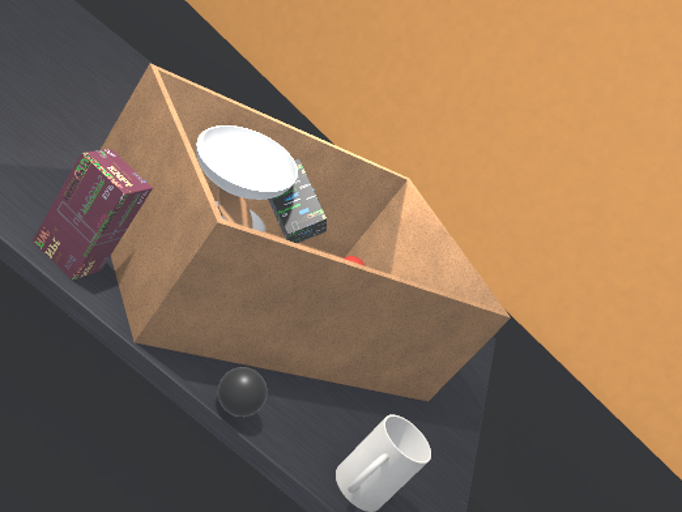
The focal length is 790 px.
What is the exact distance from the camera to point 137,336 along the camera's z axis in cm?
104.7

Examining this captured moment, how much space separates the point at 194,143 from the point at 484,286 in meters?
0.56

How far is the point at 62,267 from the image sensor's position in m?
1.07

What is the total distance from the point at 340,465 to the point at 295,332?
201 mm

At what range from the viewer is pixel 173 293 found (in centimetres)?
101.8

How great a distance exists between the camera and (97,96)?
61.25 inches

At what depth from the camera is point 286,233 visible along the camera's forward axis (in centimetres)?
132.3

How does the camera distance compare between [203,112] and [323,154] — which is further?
[323,154]

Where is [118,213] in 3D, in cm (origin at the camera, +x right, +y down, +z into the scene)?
(-29.4, -5.6, 103.3)

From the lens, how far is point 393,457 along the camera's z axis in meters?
1.04

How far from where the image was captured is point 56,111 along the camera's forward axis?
1405 mm

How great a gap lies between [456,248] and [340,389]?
360 millimetres

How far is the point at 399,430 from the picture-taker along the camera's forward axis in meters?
1.12

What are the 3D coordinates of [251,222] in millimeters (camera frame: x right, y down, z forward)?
(-148, -55, 1306)

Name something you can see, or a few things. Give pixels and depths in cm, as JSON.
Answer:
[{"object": "coaster", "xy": [234, 208], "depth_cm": 127.5}, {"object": "ball", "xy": [242, 392], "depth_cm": 102.7}, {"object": "bowl", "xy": [246, 162], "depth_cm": 134.1}, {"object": "box", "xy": [299, 209], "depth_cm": 133.3}]

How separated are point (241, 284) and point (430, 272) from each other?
0.53 metres
